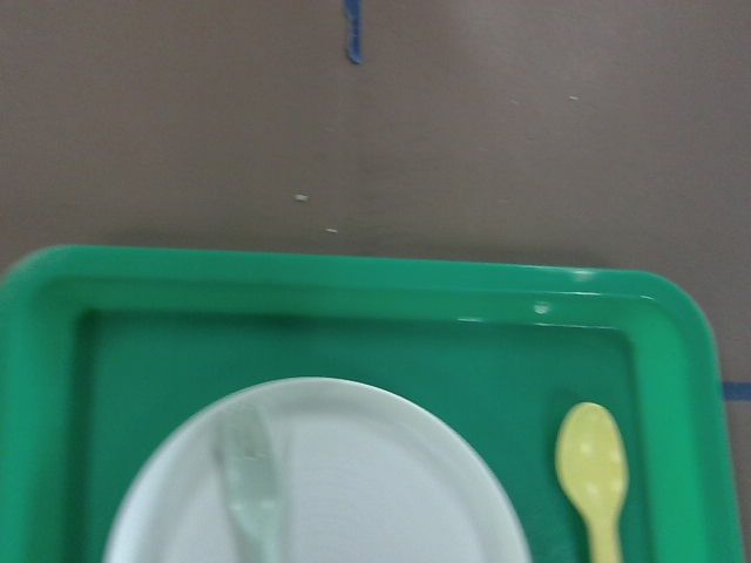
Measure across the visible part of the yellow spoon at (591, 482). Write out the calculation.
Actual size ≈ 3.3 cm
Opposite edges: (560, 482), (627, 482)
Size in the image = 627 - 560 = 67 px
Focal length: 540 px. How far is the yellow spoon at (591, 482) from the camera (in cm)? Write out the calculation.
Distance = focal length × actual size / size in the image = 540 × 3.3 / 67 = 26.6 cm
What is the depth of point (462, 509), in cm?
26.3
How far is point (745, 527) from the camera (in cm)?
28.3
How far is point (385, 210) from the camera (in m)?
0.295
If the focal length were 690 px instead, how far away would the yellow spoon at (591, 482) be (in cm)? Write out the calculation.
Distance = focal length × actual size / size in the image = 690 × 3.3 / 67 = 34.0 cm
